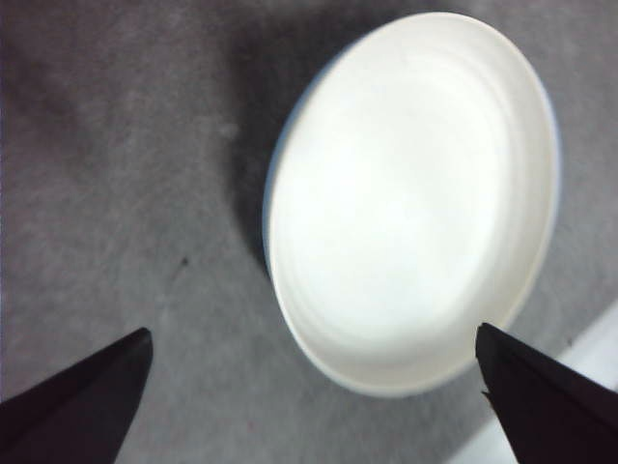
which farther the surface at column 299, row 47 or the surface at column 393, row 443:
The surface at column 393, row 443.
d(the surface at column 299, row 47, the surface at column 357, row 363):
7 inches.
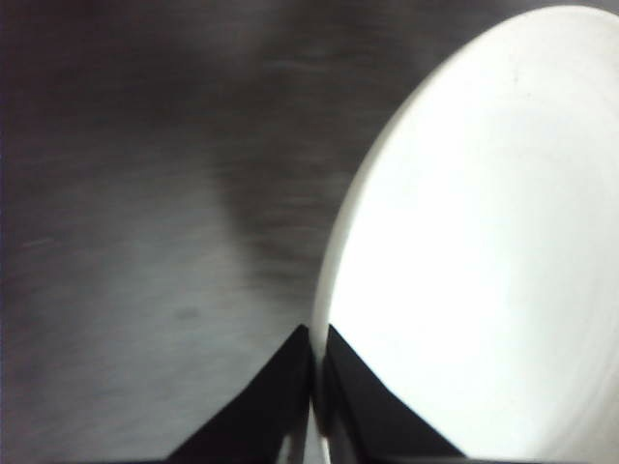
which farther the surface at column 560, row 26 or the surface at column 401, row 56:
The surface at column 401, row 56.
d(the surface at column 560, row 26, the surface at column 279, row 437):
5 inches.
